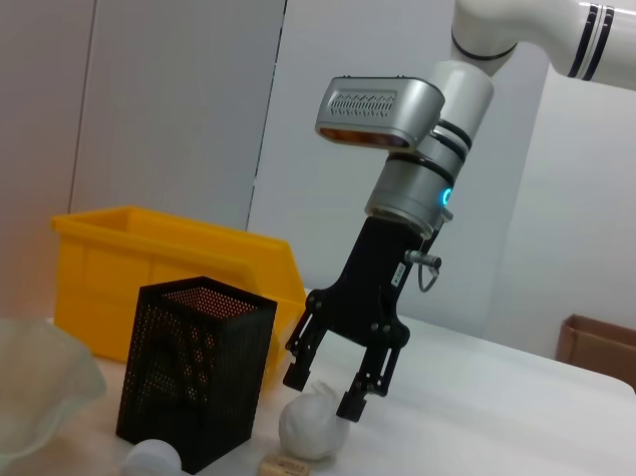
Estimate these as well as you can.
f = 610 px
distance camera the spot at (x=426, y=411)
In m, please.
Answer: About 0.592 m.
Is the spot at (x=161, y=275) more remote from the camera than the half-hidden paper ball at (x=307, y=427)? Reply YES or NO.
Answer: YES.
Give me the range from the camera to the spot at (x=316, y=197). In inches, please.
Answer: About 38.5 in.
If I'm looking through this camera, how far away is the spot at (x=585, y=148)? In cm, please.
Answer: About 233.3 cm.
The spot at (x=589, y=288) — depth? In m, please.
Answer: About 2.455 m.
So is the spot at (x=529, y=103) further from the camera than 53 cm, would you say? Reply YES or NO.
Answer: YES.
